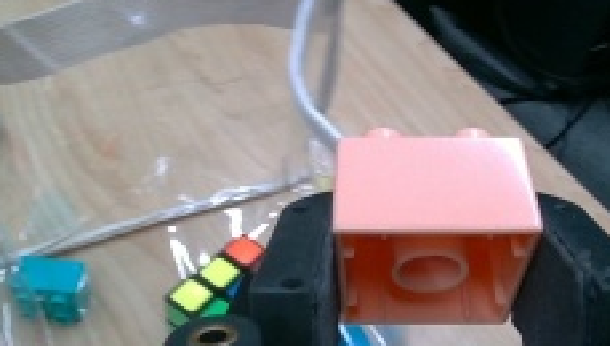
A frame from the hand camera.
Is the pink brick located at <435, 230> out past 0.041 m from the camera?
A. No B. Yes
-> B
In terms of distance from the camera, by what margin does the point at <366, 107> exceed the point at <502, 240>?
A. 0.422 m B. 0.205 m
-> A
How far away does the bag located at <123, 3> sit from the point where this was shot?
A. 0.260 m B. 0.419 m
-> A
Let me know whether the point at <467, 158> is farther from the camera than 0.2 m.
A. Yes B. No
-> B
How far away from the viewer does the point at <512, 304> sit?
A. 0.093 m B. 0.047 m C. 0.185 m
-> A
